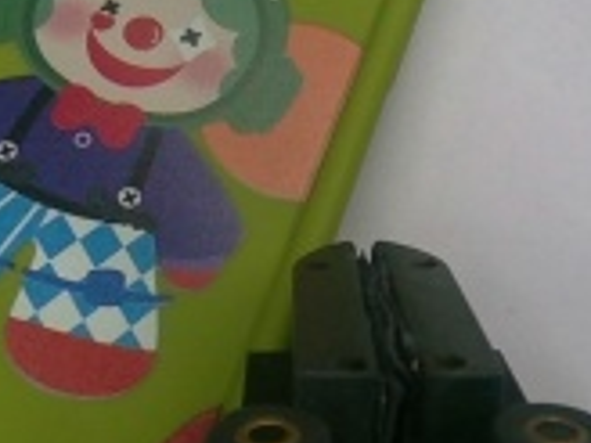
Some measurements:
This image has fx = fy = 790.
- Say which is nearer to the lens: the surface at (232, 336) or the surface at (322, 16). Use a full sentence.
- Comparing how far the surface at (232, 336) and the surface at (322, 16) are from the camera, the nearer is the surface at (232, 336).
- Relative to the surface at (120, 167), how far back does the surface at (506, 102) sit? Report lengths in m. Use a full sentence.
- The depth gap between the surface at (120, 167) and the farther surface at (506, 102) is 0.025 m.
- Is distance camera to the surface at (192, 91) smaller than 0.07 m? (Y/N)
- N.
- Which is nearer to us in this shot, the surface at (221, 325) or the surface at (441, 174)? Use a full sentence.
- The nearer to the camera, of the surface at (221, 325) and the surface at (441, 174), is the surface at (221, 325).
